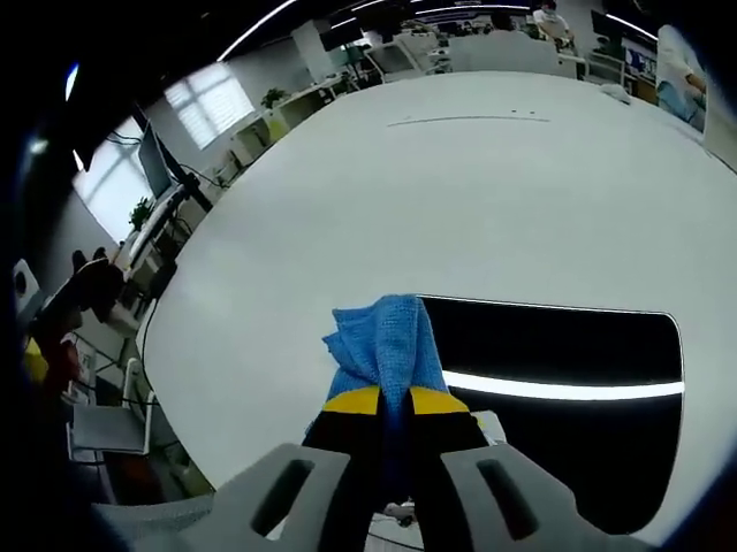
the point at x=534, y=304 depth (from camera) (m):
0.132
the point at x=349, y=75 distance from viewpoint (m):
2.829
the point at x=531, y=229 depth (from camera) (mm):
167
